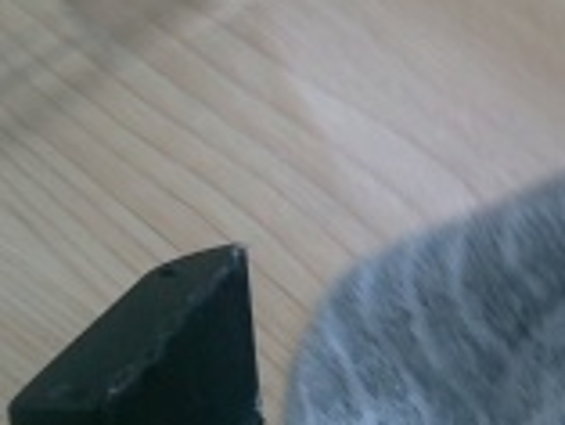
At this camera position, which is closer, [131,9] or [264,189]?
[264,189]

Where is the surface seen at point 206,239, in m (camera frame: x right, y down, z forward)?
(-0.018, 0.007, 0.211)

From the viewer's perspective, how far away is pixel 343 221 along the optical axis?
20.2 cm

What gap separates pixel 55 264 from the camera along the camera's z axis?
0.220 meters

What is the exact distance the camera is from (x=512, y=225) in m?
0.183

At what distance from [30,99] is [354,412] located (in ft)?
0.433

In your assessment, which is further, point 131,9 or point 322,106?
point 131,9

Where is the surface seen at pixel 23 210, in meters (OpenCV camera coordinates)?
(-0.066, 0.000, 0.230)

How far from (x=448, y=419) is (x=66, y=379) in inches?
4.66

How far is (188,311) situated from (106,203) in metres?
0.144

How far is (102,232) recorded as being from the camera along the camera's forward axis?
22.0 centimetres

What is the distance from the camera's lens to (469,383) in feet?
0.569

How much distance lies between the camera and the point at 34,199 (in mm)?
230

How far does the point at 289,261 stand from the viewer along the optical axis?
0.201 metres

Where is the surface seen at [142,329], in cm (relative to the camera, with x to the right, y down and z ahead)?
(-1.3, 1.1, 8.1)

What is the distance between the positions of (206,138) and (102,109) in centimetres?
3.3

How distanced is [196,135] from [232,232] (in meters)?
0.032

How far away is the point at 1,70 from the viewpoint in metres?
0.252

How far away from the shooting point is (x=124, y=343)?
7.8cm

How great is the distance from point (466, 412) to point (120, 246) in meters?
0.099
